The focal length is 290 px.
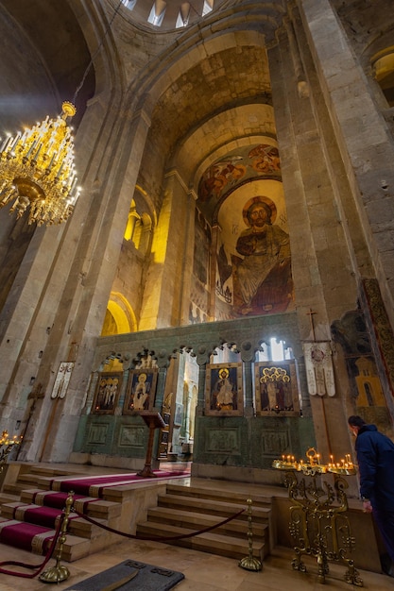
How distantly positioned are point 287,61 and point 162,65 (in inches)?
249

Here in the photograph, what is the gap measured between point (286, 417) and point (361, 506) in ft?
6.37

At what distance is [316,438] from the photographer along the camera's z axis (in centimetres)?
453

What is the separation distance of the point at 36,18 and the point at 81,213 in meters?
10.0

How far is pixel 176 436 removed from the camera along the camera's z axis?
31.4 ft

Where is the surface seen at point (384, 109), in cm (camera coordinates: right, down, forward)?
(321, -320, 493)

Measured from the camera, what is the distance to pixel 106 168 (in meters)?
10.1

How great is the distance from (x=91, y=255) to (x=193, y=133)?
9880 millimetres

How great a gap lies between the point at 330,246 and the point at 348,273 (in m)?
0.67

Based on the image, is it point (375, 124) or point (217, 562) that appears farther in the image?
point (375, 124)

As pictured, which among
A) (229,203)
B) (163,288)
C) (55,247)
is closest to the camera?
(55,247)

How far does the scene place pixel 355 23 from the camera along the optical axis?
6621 mm

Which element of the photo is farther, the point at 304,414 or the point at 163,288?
the point at 163,288

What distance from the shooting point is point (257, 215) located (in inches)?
759

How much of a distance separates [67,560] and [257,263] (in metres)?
17.5

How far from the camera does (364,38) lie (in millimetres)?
6344

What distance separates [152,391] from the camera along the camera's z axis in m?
6.66

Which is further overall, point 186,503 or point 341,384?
point 341,384

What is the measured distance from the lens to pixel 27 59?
12305mm

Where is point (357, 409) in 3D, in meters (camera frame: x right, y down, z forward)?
(2.29, 1.62, 4.09)

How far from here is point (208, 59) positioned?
491 inches

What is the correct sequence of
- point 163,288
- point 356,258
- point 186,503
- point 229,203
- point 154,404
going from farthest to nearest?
1. point 229,203
2. point 163,288
3. point 154,404
4. point 356,258
5. point 186,503

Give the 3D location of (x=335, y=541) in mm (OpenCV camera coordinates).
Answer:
(1236, 2191, 2557)
